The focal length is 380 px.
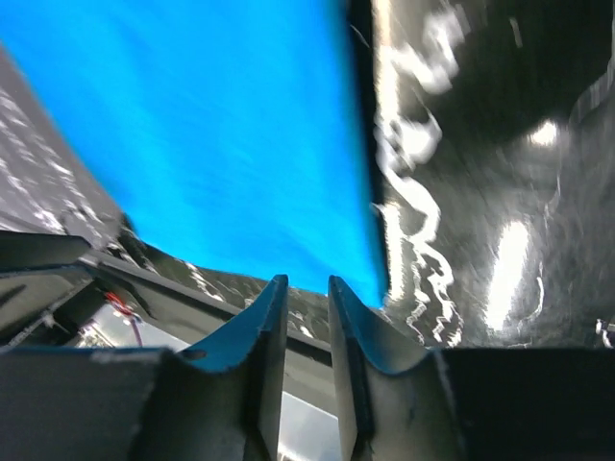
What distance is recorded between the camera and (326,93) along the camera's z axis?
0.474 feet

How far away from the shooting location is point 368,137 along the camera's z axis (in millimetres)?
157

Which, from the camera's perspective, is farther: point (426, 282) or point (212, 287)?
point (212, 287)

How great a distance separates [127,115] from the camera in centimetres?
20.9

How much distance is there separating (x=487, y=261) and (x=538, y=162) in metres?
0.056

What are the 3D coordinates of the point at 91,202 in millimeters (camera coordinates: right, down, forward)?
(-212, -31, 361)

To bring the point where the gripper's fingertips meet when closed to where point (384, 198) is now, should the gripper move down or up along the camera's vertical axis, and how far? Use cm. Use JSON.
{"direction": "up", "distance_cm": 3.6}

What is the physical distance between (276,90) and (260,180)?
2.13 inches

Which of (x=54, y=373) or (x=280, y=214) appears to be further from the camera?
(x=280, y=214)

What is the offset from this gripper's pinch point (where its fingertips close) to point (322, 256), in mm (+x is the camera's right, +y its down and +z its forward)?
(8, -6, 70)

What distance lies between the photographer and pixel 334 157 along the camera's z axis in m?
0.164

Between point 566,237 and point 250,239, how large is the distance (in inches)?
6.64

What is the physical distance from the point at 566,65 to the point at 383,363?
0.103 metres

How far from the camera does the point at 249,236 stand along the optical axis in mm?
239

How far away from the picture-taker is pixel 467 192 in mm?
152

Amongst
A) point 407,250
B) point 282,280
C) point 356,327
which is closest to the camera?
point 356,327

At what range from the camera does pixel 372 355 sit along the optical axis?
0.238ft

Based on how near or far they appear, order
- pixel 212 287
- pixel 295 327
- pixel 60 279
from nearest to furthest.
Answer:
pixel 60 279 < pixel 295 327 < pixel 212 287

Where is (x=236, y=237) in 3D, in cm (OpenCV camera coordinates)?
(-4.9, 0.2, 24.7)

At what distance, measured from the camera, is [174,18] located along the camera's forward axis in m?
0.151

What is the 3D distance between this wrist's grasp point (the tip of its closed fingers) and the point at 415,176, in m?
0.064

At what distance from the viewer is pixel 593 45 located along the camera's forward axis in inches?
4.00

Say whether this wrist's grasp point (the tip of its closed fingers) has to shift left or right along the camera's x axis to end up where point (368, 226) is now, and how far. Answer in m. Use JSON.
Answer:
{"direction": "right", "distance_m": 0.030}

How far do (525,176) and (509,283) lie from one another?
0.060 m

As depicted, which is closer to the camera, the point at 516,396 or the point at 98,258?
the point at 516,396

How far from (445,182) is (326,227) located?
67 mm

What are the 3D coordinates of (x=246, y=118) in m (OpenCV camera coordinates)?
(-0.030, -0.053, 0.172)
